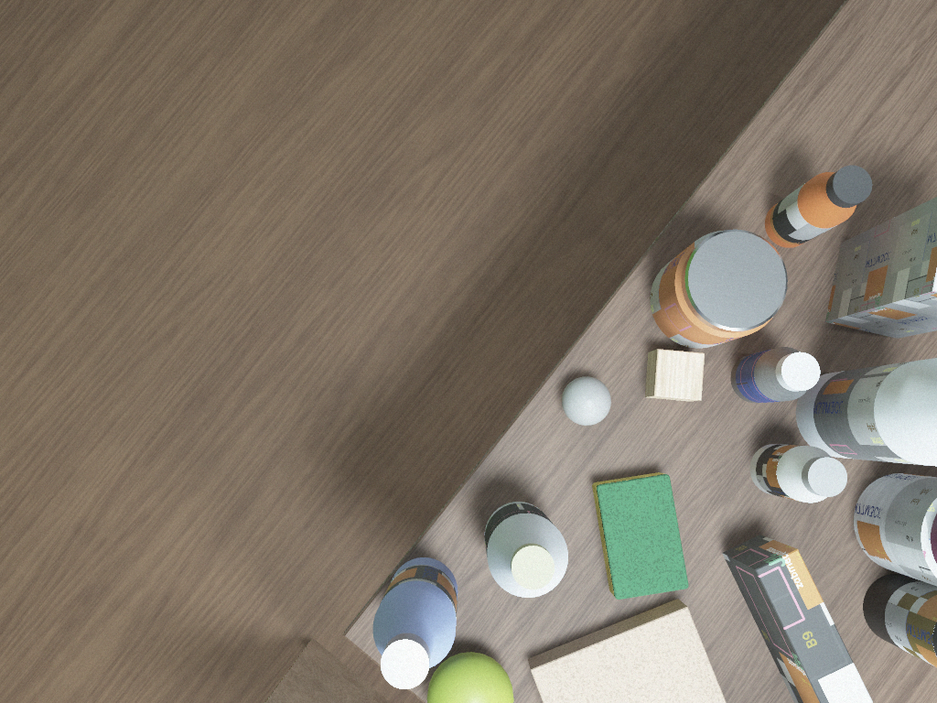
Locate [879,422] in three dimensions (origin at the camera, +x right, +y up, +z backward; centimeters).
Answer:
(29.4, -5.1, -62.0)

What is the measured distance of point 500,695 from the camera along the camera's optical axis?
70.1 cm

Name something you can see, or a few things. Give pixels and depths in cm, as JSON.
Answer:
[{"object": "block", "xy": [674, 375], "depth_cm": 73.9}, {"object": "bottle", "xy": [774, 375], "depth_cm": 68.8}]

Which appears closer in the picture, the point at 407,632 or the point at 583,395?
the point at 407,632

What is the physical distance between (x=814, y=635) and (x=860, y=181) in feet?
1.153

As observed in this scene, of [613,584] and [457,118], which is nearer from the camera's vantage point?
[613,584]

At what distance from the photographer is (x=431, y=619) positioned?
1.958ft

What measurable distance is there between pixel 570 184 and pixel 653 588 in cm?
88.9

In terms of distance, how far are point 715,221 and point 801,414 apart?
0.189 m

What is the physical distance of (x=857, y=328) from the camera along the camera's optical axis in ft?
2.549

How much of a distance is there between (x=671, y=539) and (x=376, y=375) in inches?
31.24

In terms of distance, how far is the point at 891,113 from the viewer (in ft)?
2.626

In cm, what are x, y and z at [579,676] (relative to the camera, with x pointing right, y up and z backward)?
(9.3, -27.2, -72.4)

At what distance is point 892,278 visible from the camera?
66.8 cm

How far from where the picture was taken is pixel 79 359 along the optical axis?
57.14 inches

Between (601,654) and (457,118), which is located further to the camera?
(457,118)

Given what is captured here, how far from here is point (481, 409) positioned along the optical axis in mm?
1445

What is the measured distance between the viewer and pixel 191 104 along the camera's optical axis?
1.488m
